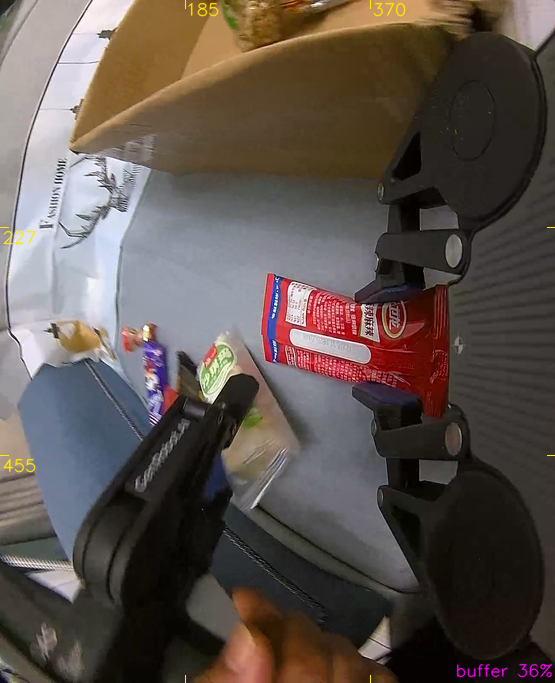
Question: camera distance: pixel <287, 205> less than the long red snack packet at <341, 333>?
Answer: no

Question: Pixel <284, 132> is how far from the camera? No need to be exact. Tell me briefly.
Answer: Somewhere near 13 cm.

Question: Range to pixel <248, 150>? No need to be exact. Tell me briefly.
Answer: That's 18 cm.

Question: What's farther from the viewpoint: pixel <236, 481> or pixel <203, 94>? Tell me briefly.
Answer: Farther: pixel <236, 481>

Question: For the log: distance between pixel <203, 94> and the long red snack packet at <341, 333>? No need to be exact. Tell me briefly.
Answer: I get 13 cm.

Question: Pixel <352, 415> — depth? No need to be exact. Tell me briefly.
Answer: Maybe 20 cm.

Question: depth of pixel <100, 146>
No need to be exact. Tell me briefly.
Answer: Somewhere near 19 cm.

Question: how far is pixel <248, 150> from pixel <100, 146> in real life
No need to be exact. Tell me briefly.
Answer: Approximately 14 cm.

